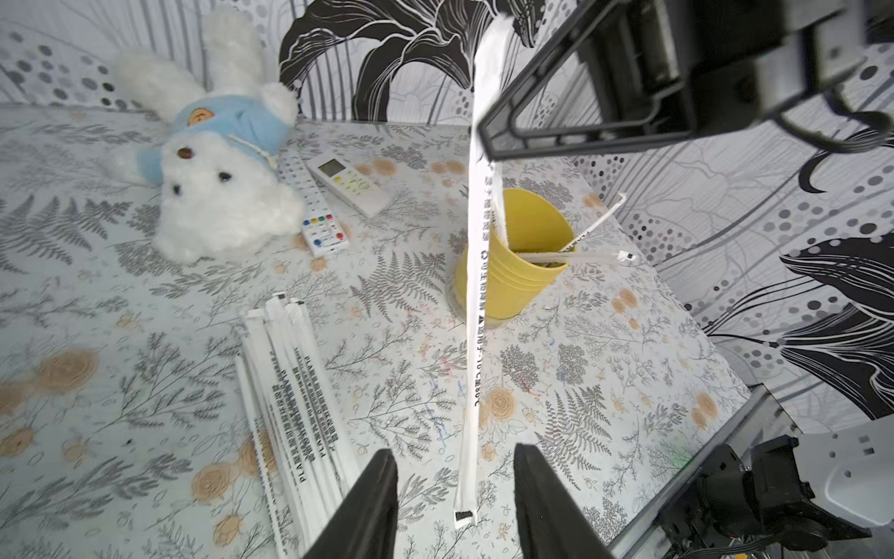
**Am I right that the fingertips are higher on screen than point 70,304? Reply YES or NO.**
NO.

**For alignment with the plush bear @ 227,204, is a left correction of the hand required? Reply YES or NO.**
YES

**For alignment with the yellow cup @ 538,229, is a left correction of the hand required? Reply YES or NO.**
NO

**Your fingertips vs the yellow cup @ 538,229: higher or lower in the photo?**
Lower.

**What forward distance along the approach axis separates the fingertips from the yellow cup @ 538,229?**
13 in forward.

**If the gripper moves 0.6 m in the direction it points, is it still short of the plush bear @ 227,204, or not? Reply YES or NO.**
NO

